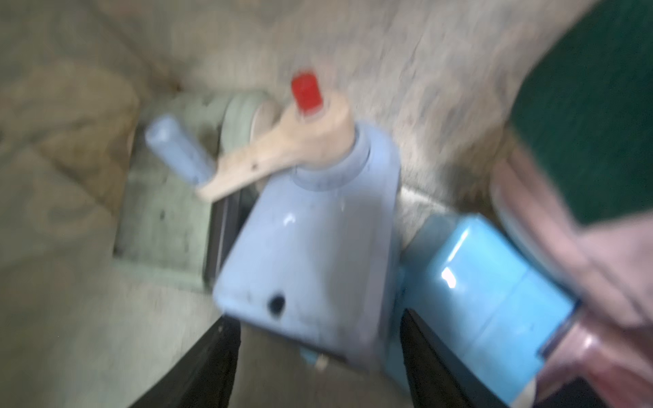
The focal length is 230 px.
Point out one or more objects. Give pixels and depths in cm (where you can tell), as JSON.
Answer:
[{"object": "pale blue sharpener", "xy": [311, 248]}, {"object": "brighter blue sharpener", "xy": [487, 293], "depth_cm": 8.8}, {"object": "pink sharpener", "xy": [600, 276]}, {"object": "sage green sharpener", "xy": [158, 226], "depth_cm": 10.1}]

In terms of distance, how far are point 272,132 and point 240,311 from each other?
5.3 cm

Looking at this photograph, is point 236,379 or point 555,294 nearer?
point 555,294

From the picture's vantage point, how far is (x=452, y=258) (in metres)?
0.092

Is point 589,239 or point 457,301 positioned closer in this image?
point 589,239

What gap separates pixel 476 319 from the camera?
0.287 ft

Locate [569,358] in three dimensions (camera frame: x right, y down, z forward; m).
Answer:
(0.096, 0.057, 0.088)

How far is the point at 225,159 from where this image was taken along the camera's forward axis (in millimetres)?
84

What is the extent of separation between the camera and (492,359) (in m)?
0.086

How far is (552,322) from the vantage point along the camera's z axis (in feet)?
0.278

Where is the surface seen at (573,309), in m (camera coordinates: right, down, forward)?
(0.094, 0.038, 0.085)

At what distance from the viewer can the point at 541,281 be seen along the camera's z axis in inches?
3.36

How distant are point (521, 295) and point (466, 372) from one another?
43 millimetres

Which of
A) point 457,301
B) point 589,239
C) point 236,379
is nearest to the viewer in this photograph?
point 589,239

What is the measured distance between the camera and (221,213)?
0.304 ft

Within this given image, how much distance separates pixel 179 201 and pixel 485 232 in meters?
0.127

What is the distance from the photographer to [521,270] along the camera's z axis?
0.285 feet
